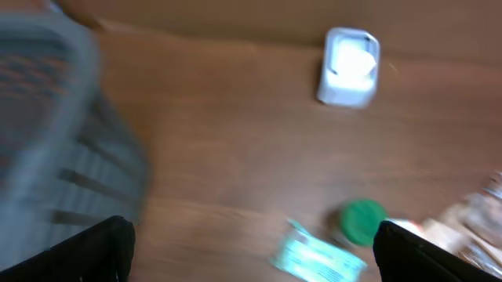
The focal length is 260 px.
Prompt: Check the wrist cam and decide if the hand goes up or down to aim at the teal packet located at (318, 258). Return JSON.
Response: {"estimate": "down"}

Prompt: From the wrist camera view, is the teal packet located at (318, 258) on the gripper's left side? Return JSON.
Response: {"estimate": false}

Prompt: If the hand keeps moving straight where it points, how far until the fingertips are level with the teal packet located at (318, 258), in meters? Return JSON.
Response: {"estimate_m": 0.218}

